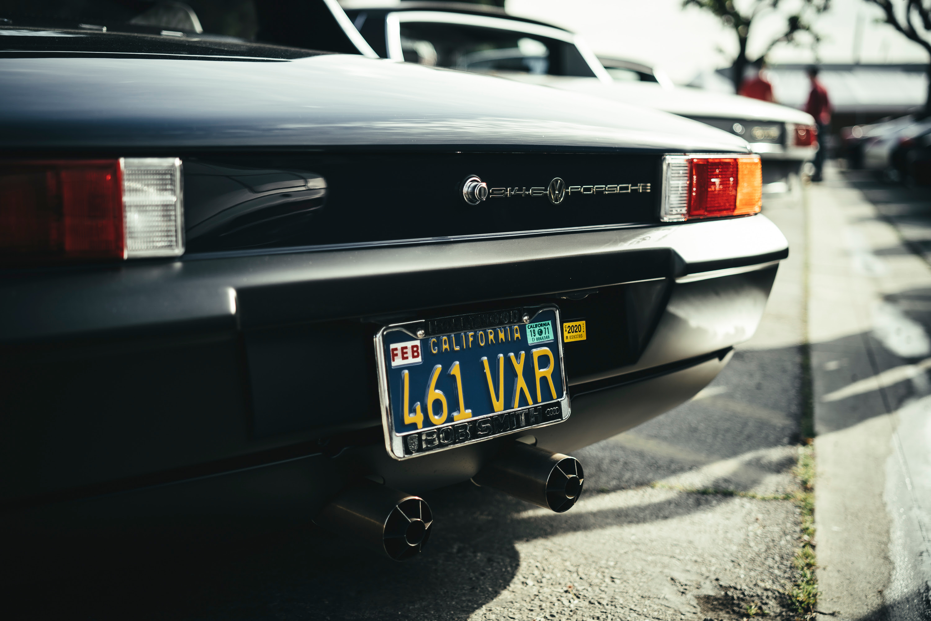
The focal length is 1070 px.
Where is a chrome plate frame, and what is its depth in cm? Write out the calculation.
Location: (493, 418)
Edges: (380, 399), (564, 377)
Size in the image = sqrt((564 - 380)^2 + (399 - 377)^2) = 185 px
Physical size ≈ 25.5 cm
Distance from the camera = focal length * physical size / size in the image = 1070 * 25.5 / 185 = 147.5 cm
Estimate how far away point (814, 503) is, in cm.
197.9
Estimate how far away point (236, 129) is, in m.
1.250
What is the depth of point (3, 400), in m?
1.133
